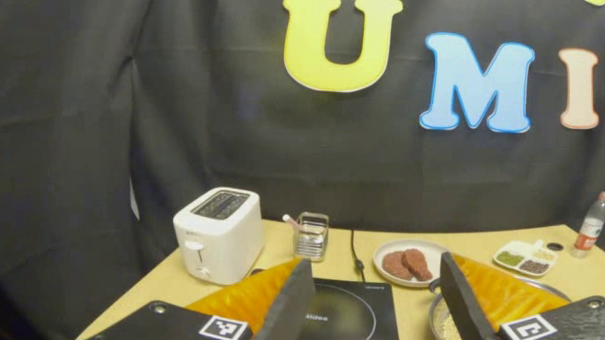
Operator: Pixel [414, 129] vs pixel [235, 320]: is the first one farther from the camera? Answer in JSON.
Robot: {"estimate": true}
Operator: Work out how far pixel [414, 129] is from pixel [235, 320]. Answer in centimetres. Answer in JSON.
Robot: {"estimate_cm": 82.5}
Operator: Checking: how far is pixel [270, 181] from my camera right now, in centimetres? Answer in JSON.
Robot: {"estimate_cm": 95.8}
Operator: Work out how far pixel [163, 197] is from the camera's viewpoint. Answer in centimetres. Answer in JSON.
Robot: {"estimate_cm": 107.3}
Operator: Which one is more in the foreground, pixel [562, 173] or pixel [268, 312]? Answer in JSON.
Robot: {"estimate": "pixel [268, 312]"}
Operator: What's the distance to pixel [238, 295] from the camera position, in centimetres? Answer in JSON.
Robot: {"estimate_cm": 12.5}
